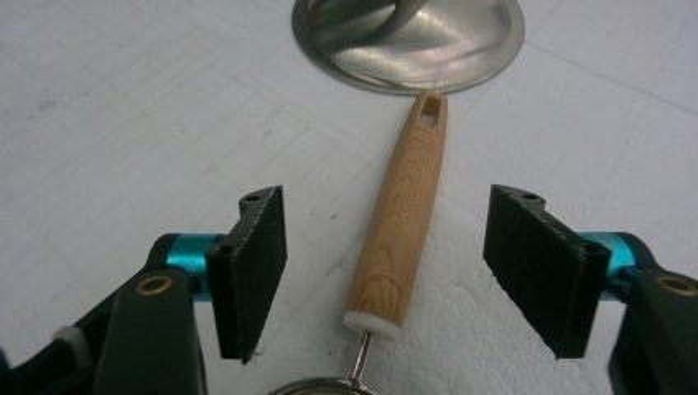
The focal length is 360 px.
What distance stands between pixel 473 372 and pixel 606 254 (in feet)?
0.258

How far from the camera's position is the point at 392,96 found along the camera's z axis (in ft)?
0.639

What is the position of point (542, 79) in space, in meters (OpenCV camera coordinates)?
(0.109, -0.066, 0.200)

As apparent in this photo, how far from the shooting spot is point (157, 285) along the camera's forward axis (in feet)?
0.204

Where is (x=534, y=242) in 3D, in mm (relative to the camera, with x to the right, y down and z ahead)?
(42, 10, 80)

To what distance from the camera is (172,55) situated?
0.708ft

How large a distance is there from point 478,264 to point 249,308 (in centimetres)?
10.5

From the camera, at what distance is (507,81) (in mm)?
200

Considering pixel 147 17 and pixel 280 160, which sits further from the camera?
pixel 147 17

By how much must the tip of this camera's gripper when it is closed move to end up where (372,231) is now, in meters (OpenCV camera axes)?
(0.000, 0.006, 0.023)

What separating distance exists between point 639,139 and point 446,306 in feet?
0.444

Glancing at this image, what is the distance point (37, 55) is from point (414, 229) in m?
0.251

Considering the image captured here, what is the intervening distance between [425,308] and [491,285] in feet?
0.093

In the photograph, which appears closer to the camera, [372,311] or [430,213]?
[372,311]

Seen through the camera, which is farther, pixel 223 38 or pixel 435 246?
pixel 223 38

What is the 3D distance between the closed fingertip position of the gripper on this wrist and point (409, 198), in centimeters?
3.5

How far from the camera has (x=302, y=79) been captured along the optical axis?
20.2cm

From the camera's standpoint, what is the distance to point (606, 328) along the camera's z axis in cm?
13.1

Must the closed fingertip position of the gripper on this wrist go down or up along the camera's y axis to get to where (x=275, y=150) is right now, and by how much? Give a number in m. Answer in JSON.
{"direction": "up", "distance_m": 0.030}

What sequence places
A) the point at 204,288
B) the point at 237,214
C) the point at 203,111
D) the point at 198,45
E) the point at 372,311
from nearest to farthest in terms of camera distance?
the point at 204,288
the point at 372,311
the point at 237,214
the point at 203,111
the point at 198,45

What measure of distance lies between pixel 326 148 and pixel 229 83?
0.244ft

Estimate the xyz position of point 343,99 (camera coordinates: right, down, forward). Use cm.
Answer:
(-0.3, -5.3, 19.4)

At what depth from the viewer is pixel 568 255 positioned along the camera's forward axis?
6.9 centimetres

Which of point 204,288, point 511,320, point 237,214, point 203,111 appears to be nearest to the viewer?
point 204,288

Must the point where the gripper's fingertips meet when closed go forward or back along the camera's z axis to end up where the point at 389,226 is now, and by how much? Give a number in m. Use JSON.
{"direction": "forward", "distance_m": 0.022}

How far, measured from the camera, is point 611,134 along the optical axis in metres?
0.179

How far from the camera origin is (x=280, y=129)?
18.4 centimetres
